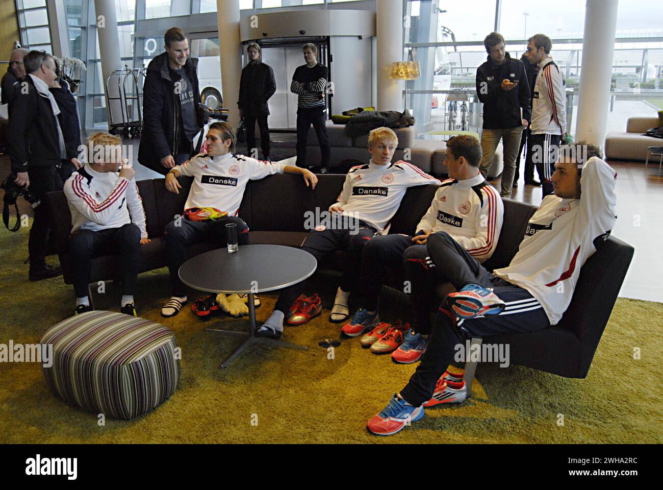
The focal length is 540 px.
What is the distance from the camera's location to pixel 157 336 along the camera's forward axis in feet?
8.17

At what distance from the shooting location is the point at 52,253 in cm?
428

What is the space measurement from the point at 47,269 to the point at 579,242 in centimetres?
372

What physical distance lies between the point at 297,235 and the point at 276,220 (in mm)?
281

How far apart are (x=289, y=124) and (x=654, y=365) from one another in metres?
10.00

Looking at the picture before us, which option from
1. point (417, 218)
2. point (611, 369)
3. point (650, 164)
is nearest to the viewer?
point (611, 369)

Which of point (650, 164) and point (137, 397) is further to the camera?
point (650, 164)

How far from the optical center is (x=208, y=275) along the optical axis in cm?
276

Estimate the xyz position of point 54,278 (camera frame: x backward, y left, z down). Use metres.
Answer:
(-4.11, 2.11, 0.25)

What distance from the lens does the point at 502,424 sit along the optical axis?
2258 mm

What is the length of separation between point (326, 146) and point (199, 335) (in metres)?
4.56

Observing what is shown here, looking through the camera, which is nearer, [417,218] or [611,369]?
[611,369]

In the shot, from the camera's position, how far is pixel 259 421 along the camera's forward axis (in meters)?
2.29

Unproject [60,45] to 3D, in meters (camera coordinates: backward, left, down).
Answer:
(-14.12, 7.07, -5.22)

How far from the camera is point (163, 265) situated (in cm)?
361

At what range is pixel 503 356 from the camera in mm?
2371

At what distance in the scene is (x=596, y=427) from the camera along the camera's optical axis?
7.29 ft

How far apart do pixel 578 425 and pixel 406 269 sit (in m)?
1.07

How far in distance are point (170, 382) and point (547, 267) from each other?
5.77 feet

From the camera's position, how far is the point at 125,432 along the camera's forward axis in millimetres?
2260

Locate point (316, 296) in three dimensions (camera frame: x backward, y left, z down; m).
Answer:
(-3.46, 0.09, 0.33)

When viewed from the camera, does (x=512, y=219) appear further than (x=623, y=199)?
No

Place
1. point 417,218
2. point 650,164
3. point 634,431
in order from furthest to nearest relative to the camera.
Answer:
point 650,164, point 417,218, point 634,431
